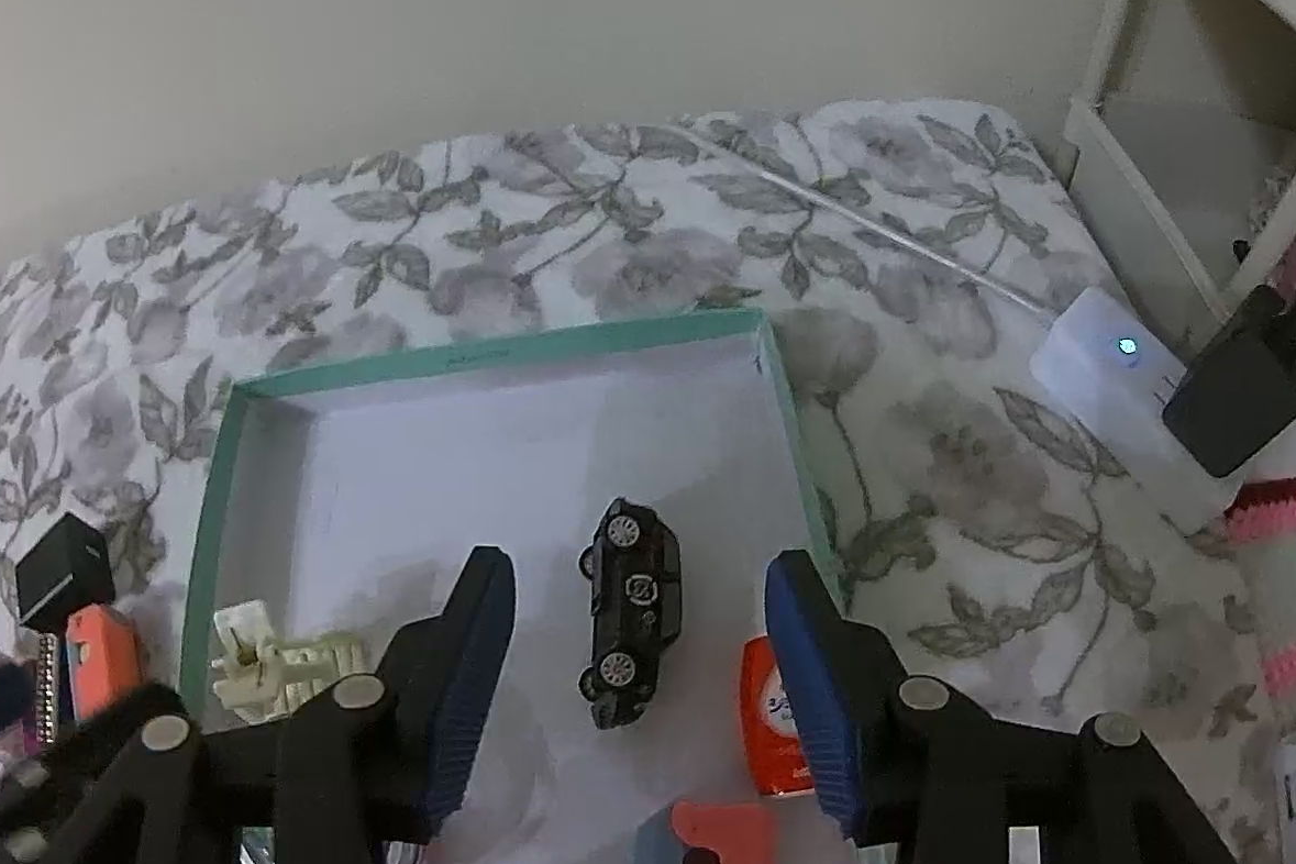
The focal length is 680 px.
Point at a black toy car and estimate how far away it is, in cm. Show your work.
Position in the image: (630, 566)
Endpoints: (591, 613), (682, 613)
Span in the image = 682 - 591 = 91 px
Physical span: about 2.8 cm
Depth = focal length * physical span / span in the image = 680 * 2.8 / 91 = 20.9 cm
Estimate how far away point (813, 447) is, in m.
0.257
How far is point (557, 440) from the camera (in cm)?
26.5
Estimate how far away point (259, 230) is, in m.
0.362
